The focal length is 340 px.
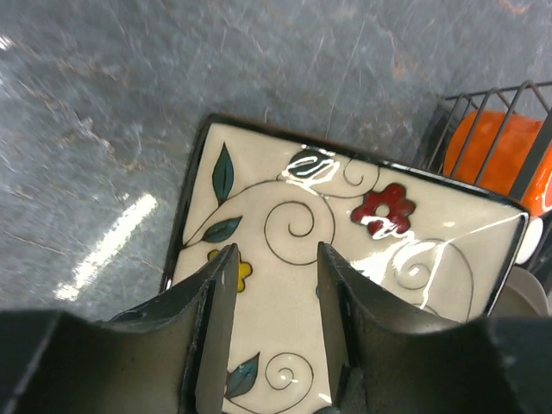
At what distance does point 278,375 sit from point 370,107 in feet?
0.738

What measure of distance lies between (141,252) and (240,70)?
13.3 centimetres

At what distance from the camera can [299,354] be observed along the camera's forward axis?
0.233m

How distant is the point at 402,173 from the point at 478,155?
15.4 cm

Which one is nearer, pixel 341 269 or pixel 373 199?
pixel 341 269

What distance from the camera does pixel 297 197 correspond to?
0.691 ft

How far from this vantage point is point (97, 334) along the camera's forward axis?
0.040 meters

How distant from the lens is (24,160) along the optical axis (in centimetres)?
16.7

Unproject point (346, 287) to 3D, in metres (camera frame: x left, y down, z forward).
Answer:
(-0.018, 0.022, 0.093)

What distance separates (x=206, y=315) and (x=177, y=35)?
6.53 inches

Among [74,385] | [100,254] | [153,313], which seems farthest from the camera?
[100,254]

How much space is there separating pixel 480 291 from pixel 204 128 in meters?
0.204

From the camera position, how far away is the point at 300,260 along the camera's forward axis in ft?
0.717

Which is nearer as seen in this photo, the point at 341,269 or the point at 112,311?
the point at 341,269

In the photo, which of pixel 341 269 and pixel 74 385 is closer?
pixel 74 385

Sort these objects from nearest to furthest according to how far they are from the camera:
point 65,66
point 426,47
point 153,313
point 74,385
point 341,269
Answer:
point 74,385
point 153,313
point 341,269
point 65,66
point 426,47

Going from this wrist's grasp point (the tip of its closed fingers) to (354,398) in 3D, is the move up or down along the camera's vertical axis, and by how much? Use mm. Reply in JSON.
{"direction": "down", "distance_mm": 26}

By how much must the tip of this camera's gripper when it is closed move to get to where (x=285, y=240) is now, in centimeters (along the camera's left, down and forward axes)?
(-0.5, 0.2, 6.7)

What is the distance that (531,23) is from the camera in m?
0.390

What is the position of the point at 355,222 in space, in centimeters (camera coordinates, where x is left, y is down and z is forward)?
(-4.7, 0.9, 21.2)

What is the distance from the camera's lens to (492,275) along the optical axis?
21.3 centimetres

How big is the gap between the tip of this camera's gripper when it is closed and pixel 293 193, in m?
0.068

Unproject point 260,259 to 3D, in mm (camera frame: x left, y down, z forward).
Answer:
(14, 33, 219)

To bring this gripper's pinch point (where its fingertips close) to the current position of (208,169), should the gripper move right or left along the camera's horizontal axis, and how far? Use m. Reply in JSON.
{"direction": "left", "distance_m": 0.043}

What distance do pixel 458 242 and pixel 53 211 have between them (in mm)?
237

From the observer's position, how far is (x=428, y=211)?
0.208m

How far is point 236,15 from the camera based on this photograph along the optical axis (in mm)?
201
